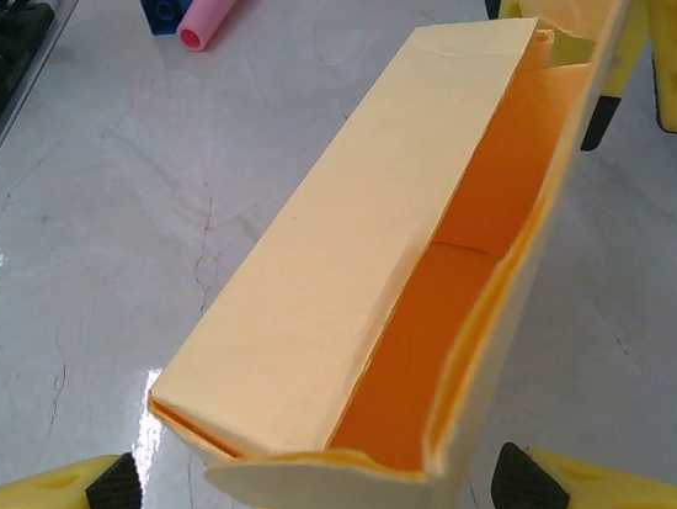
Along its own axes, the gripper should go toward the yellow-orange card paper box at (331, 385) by 0.2 cm to the right and 2.2 cm up.
